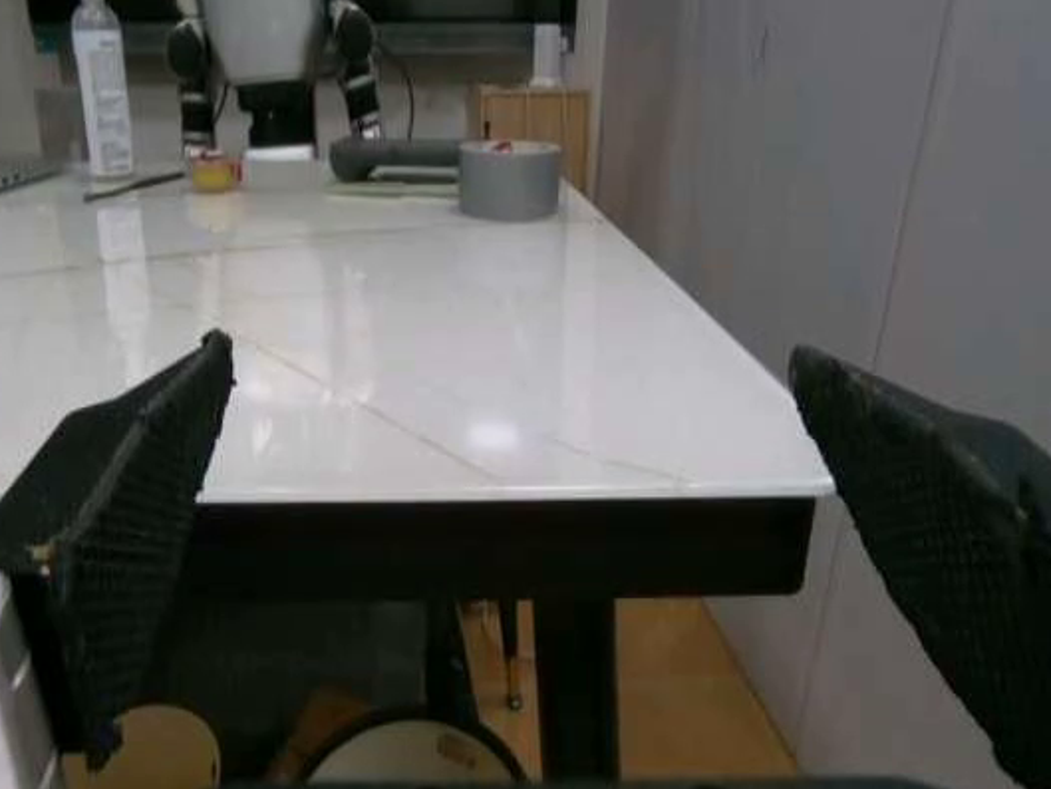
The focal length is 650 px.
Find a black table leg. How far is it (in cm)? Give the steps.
Position in the image: (573, 631)
Opposite edges: (538, 691), (614, 689)
Span in the image = √((614 - 538)² + (691 - 689)²) = 76 px
True span ≈ 4.2 cm
Distance = focal length · true span / span in the image = 650 · 4.2 / 76 = 35.9 cm
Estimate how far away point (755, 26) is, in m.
1.229
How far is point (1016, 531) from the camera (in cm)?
7.6
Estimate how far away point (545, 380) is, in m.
0.323
